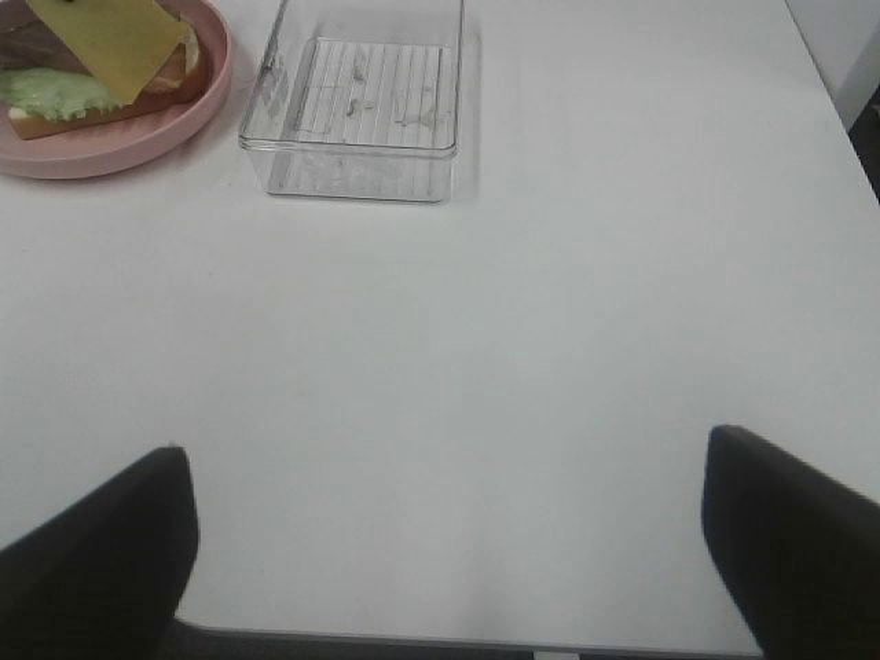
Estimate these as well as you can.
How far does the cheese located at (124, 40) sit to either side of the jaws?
19.7cm to the left

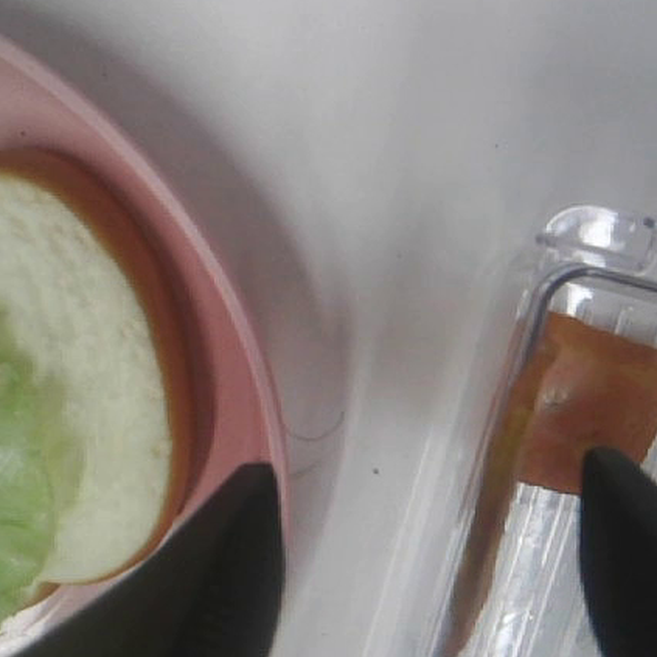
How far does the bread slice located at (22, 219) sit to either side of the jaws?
7.8cm to the left

